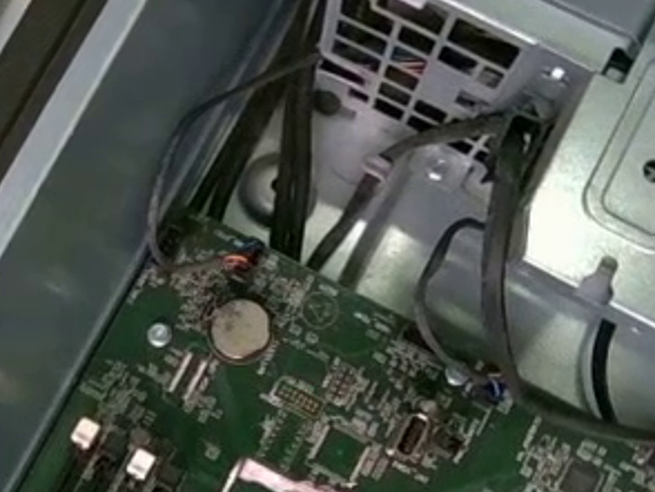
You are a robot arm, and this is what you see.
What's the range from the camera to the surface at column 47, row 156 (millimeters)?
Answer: About 152 millimeters
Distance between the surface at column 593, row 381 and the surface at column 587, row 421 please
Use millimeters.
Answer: About 22 millimeters
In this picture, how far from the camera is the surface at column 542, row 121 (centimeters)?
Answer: About 25.7 centimeters
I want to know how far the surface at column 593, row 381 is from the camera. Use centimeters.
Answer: About 31.0 centimeters
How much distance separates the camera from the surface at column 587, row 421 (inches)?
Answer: About 11.5 inches
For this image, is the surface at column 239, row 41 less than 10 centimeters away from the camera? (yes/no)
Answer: No
